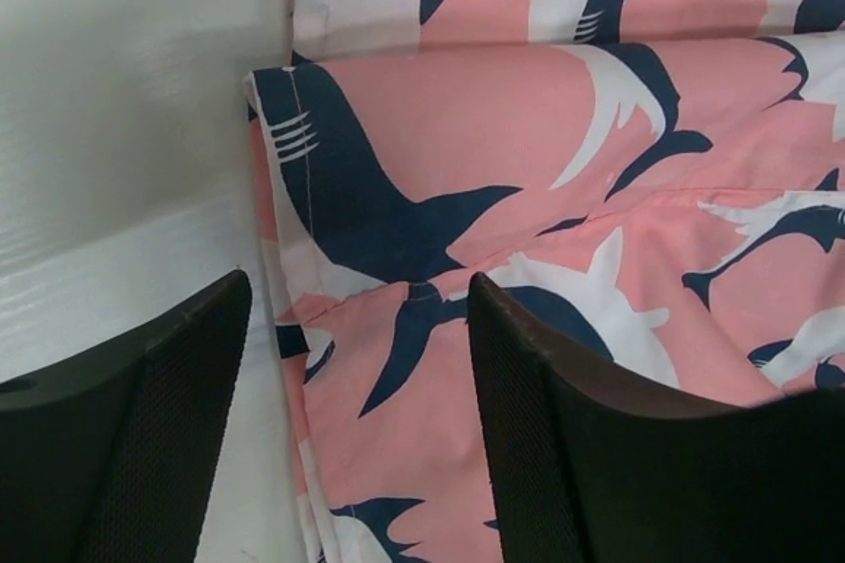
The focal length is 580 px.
### How far sideways must you move the gripper to be aligned with the fabric located at 648,191 in centimetres?
11.6 centimeters to the right

### What is the forward (approach-axis) distance from the jaw tips to the fabric located at 648,191 in centimetres?
7.6 centimeters

